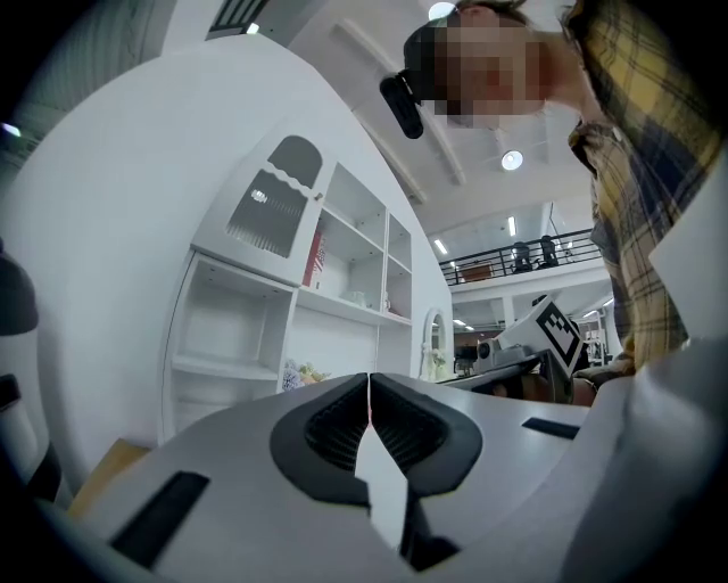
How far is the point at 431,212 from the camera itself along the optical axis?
5.795 metres

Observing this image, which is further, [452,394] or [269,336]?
[269,336]

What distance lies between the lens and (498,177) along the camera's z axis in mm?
4281

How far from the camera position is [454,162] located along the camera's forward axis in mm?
4296

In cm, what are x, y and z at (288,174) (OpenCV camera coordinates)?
(-25.2, -37.9, 47.4)

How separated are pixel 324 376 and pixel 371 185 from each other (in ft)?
4.795

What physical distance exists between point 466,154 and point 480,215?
198.9 centimetres

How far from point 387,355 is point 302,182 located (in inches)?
37.12

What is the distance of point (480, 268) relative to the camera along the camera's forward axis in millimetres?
4316

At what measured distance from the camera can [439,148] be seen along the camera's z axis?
4.034 m

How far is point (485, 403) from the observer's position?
0.186 feet

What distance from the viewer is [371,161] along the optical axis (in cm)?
144.1

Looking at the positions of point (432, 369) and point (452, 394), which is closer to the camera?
point (452, 394)

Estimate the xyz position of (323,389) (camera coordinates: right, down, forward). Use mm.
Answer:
(-22, 53, 83)

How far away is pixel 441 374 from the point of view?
1.443 metres

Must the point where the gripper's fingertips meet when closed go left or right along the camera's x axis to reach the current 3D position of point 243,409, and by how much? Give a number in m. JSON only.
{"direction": "left", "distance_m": 0.064}

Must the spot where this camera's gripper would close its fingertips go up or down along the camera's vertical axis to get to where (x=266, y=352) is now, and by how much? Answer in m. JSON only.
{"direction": "down", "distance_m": 0.141}

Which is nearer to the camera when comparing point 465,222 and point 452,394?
point 452,394

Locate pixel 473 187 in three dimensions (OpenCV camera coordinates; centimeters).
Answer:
(377.7, -360.0, 489.1)

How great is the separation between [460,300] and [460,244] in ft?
10.640

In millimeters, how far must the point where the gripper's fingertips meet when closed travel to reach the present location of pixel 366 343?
906

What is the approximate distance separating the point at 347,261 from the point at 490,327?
683.9cm

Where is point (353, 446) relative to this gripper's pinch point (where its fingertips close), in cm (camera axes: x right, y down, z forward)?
(-1.5, 3.8, -3.0)

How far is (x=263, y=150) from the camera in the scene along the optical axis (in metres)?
0.407

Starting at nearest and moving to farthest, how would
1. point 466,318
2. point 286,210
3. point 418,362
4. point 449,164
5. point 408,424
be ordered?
point 408,424
point 286,210
point 418,362
point 449,164
point 466,318

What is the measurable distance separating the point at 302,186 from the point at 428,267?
181.6cm

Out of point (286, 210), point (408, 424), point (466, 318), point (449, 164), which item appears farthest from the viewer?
point (466, 318)
